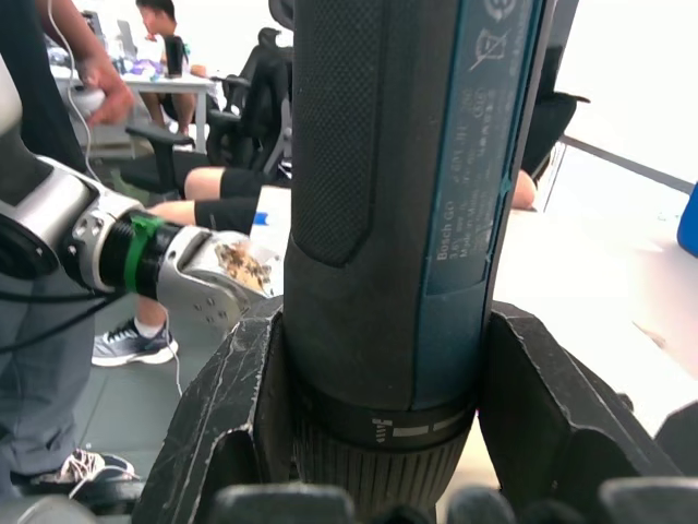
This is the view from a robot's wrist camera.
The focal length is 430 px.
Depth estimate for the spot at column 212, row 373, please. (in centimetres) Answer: 6.6 centimetres.
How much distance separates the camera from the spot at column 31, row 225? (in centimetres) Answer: 24.7 centimetres.
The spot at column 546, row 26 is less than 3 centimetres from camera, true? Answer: No.
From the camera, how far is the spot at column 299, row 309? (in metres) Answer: 0.071 metres.
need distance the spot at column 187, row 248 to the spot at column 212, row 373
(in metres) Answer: 0.225 metres.
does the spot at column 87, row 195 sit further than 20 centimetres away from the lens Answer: Yes.
